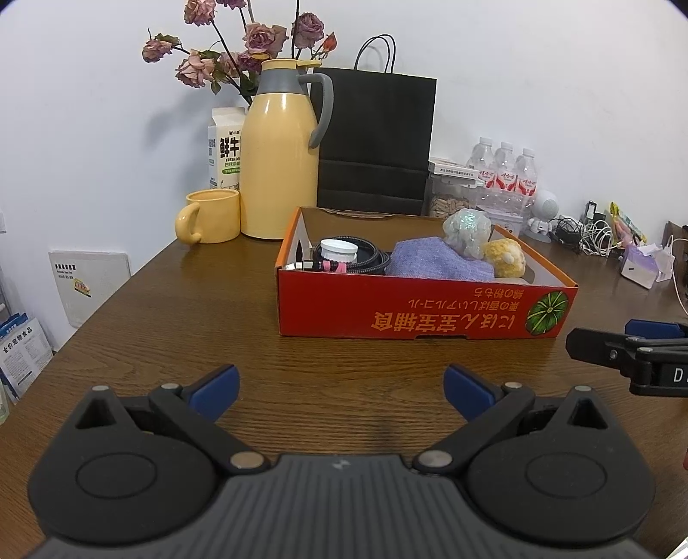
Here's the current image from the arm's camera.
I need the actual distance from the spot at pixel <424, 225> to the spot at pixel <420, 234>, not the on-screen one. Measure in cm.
1.5

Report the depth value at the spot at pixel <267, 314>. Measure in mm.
337

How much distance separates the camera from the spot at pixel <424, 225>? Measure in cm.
48.7

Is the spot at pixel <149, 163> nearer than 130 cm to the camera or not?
Yes.

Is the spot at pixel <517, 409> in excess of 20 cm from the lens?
No.

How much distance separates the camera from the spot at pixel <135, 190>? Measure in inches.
29.1

